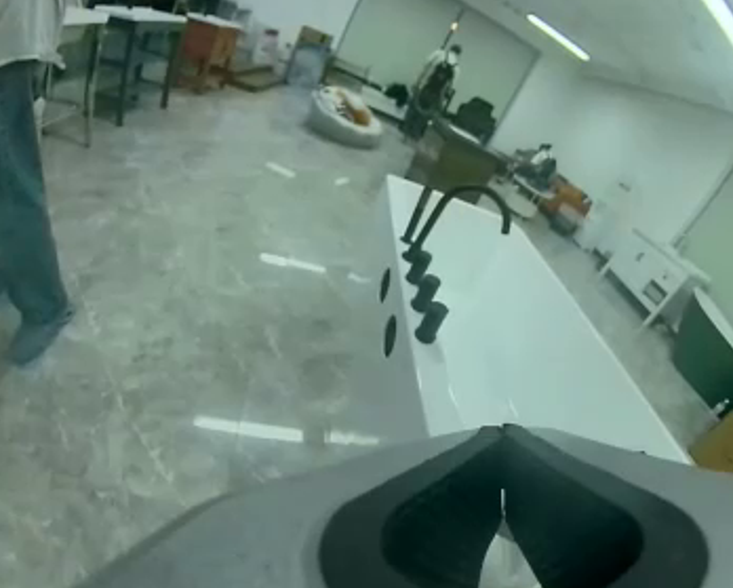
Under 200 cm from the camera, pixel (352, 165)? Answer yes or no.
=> no
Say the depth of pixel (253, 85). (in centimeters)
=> about 384.2 cm
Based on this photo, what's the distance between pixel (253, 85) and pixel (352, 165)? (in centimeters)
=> about 222.6 cm
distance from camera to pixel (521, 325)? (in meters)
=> about 1.232 m
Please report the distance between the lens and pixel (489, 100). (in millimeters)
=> about 5071 mm
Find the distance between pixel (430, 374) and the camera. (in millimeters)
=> about 602 mm
